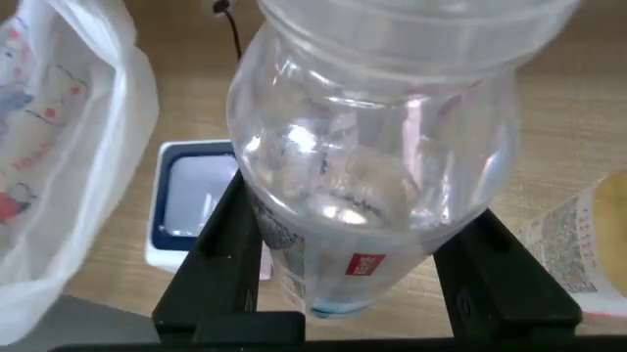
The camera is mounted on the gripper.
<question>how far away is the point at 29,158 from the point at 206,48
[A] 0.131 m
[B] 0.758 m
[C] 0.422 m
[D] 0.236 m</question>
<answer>[D] 0.236 m</answer>
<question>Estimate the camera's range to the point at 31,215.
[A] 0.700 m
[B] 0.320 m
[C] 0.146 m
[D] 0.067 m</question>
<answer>[B] 0.320 m</answer>
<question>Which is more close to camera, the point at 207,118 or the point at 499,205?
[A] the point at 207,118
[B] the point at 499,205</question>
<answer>[B] the point at 499,205</answer>
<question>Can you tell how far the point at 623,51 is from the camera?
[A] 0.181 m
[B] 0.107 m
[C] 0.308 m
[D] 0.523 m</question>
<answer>[C] 0.308 m</answer>
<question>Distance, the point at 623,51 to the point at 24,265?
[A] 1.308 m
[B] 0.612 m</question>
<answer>[B] 0.612 m</answer>
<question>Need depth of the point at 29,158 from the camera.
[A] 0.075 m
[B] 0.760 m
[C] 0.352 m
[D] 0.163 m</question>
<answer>[C] 0.352 m</answer>
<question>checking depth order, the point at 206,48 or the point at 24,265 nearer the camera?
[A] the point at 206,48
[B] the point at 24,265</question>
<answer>[B] the point at 24,265</answer>
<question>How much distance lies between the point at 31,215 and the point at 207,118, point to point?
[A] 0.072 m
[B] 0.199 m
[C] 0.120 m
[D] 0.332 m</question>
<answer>[B] 0.199 m</answer>
